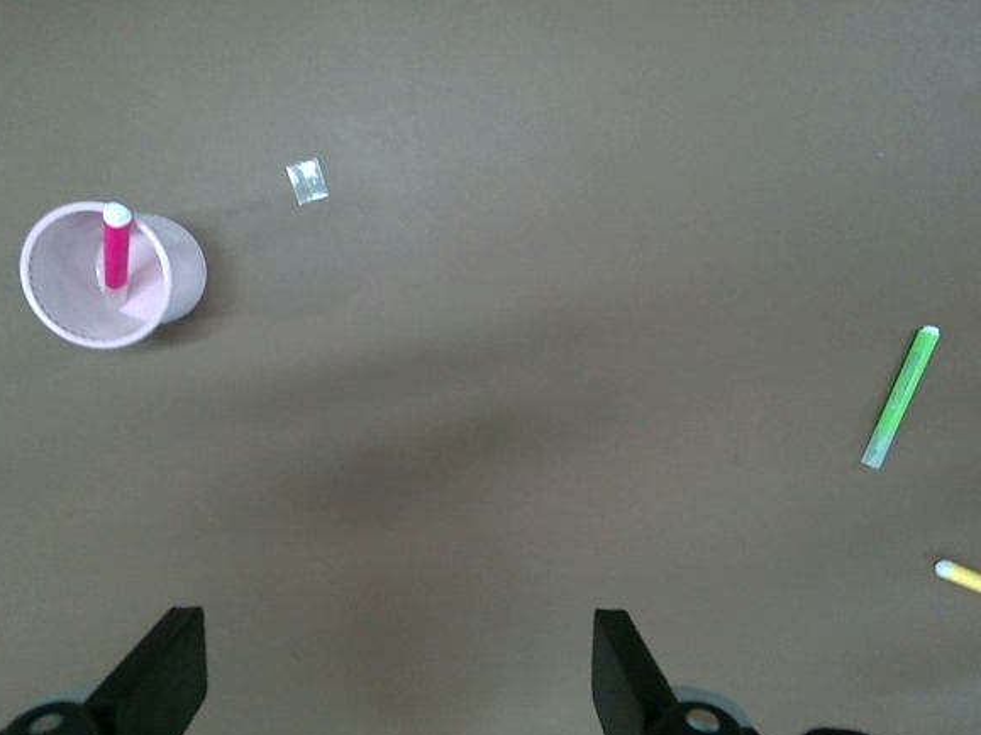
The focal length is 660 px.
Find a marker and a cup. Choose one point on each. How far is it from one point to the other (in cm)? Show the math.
Marker: pixel (114, 248), depth: about 40.9 cm
Cup: pixel (66, 290), depth: about 44.3 cm
Difference across the image: about 5.4 cm
Depth difference = 44.3 - 40.9 = 3.4 cm
Total distance = sqrt(difference across the image^2 + depth difference^2) = sqrt(5.4^2 + 3.4^2) = 6.4 cm
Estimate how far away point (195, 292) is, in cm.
48.2
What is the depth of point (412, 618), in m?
0.578
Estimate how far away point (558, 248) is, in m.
0.525
